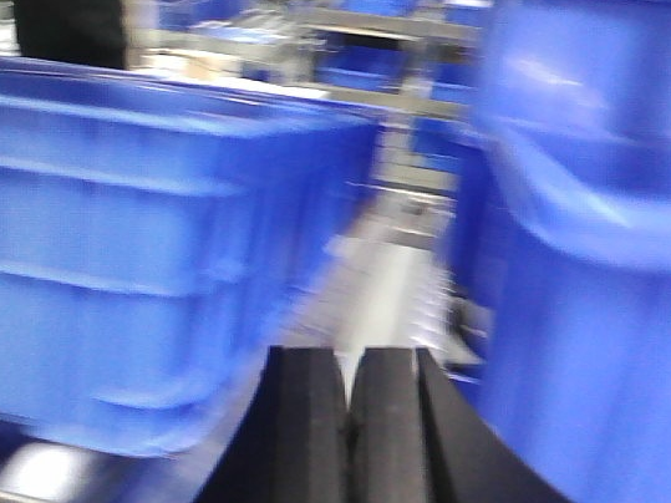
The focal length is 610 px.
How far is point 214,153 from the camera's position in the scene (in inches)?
10.92

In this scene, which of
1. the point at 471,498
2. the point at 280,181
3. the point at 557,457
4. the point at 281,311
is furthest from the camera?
the point at 281,311

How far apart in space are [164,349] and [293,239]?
0.530 ft

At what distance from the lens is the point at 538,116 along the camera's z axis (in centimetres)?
65.6

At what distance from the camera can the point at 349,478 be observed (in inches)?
3.22

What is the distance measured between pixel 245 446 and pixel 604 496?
179 mm

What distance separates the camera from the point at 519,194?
0.751 feet

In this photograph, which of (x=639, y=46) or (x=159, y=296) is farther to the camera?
(x=639, y=46)

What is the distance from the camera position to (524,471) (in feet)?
0.253

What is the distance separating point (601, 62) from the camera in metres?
0.637

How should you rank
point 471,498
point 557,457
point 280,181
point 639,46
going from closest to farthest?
point 471,498, point 557,457, point 280,181, point 639,46

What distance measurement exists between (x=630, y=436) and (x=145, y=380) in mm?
205

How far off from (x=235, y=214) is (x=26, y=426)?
138mm

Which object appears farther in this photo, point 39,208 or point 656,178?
point 656,178

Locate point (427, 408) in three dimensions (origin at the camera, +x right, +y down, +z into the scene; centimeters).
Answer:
(1.3, 2.3, 9.1)

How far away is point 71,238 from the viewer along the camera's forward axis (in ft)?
0.897

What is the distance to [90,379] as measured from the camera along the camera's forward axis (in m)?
0.293

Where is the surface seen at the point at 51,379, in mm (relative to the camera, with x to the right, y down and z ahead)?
(-129, 58, 293)

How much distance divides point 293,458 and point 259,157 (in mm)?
255

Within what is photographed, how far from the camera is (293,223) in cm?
42.7

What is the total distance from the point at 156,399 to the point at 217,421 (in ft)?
0.170

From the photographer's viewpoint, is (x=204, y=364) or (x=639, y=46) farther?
(x=639, y=46)

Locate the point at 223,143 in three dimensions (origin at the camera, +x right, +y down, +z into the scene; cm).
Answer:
(-5.0, -4.9, 28.0)
